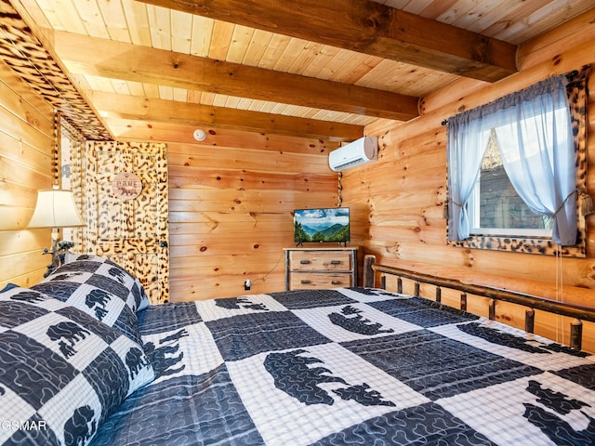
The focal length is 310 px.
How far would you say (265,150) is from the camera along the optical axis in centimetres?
395

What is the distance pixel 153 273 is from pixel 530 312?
10.5 ft

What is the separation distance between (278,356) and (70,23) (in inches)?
86.4

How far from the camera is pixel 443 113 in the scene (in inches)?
108

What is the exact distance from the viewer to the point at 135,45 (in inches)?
80.9

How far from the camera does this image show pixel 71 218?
1.88 metres

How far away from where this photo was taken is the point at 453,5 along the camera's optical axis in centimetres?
170

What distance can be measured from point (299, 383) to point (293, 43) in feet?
6.68

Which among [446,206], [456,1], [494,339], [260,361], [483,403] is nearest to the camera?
[483,403]

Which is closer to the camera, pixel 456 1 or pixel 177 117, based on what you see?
pixel 456 1

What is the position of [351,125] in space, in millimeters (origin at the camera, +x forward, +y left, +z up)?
(3850, -672, 1200)

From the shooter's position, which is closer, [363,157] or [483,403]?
[483,403]

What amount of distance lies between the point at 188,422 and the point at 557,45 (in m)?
2.70

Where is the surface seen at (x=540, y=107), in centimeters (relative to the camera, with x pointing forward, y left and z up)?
(195, -152, 72)

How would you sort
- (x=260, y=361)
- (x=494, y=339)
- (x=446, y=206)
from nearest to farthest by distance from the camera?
(x=260, y=361) < (x=494, y=339) < (x=446, y=206)

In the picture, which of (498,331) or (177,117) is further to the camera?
(177,117)

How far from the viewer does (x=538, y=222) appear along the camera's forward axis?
2057 millimetres

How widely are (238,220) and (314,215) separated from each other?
0.95 metres

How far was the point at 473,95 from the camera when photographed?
2479 millimetres

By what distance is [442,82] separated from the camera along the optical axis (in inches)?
106

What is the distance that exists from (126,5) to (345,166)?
2641 mm

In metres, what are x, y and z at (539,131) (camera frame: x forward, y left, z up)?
(1.95, -1.51, 0.57)

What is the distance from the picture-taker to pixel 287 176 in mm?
4059
